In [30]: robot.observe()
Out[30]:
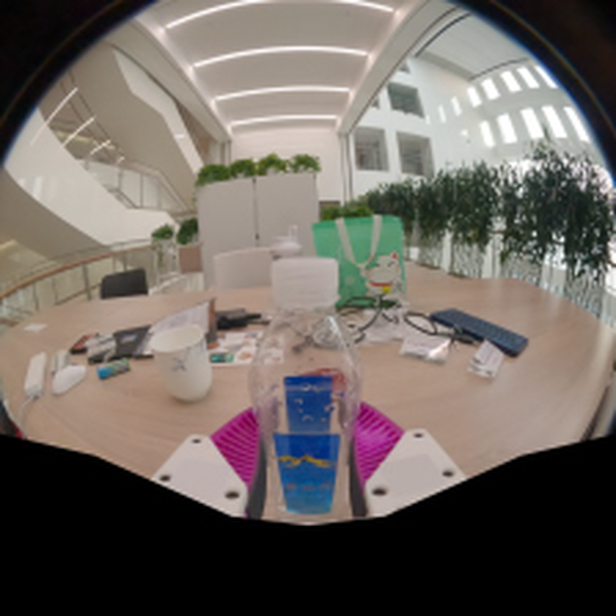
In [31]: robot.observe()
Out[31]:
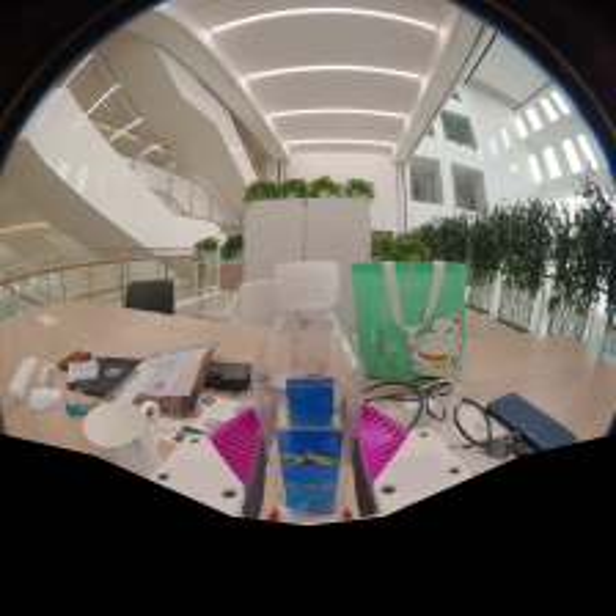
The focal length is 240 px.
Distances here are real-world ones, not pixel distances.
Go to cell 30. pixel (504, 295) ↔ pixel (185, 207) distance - 7.74 m.
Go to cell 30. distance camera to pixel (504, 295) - 0.78 m.
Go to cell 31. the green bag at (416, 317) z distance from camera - 0.44 m.
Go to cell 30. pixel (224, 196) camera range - 2.68 m.
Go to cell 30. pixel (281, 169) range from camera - 2.72 m.
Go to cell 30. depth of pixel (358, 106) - 4.44 m.
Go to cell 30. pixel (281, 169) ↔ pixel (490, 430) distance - 3.22 m.
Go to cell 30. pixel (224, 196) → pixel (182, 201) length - 4.55 m.
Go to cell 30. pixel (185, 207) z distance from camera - 6.21 m.
